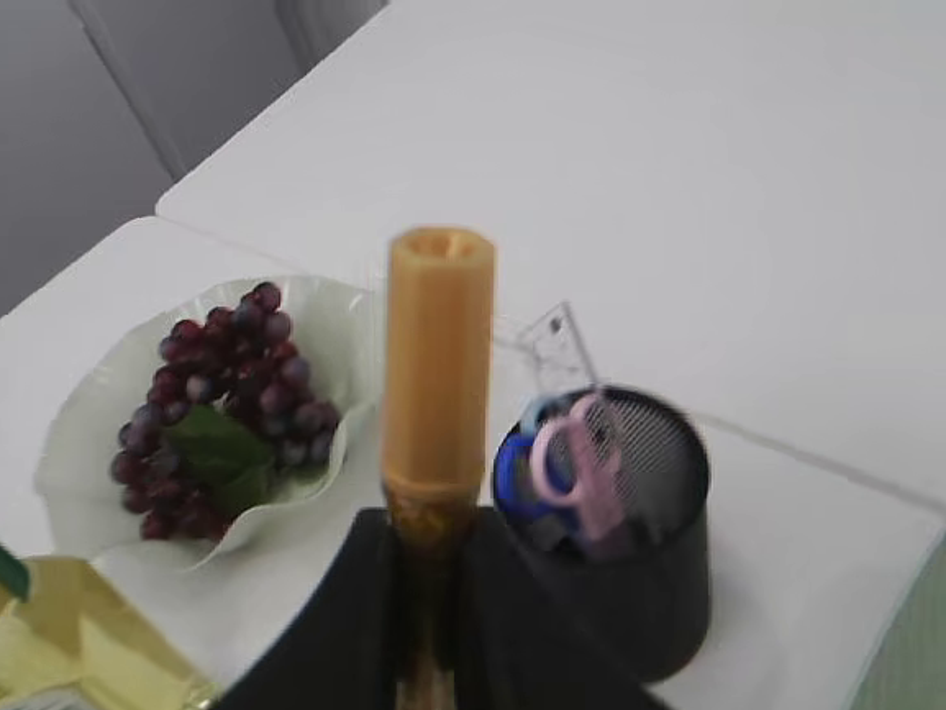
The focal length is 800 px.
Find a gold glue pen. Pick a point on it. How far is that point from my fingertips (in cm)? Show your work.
Where the fingertips would meet: at (424, 532), depth ≈ 12.1 cm
Gold glue pen: at (440, 271), depth ≈ 8.8 cm
Ahead = object depth - fingertip depth = 8.8 - 12.1 = -3.3 cm
Right of the fingertips ≈ 0.2 cm
Down from the fingertips ≈ -3.6 cm
Distance = sqrt(ahead^2 + right^2 + down^2) = sqrt((-3.3)^2 + 0.2^2 + (-3.6)^2) = 4.9 cm
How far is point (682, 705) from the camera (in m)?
0.345
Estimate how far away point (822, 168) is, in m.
0.545
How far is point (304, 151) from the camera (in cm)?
77.0
